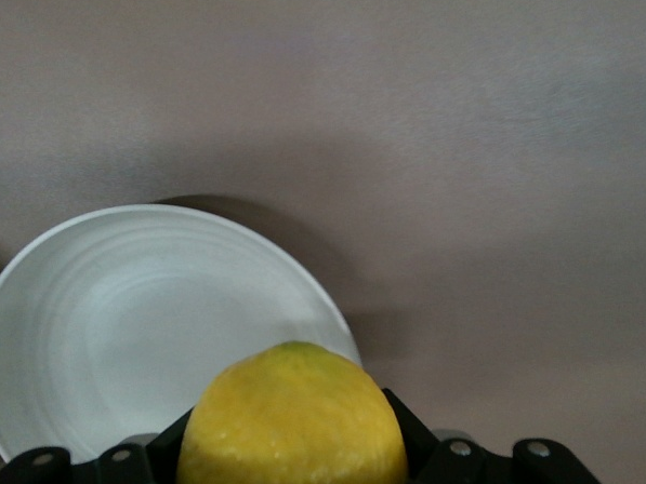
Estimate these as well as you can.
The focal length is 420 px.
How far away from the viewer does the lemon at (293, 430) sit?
~0.095m

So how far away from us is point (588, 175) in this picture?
~0.190m

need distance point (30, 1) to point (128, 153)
~0.077m

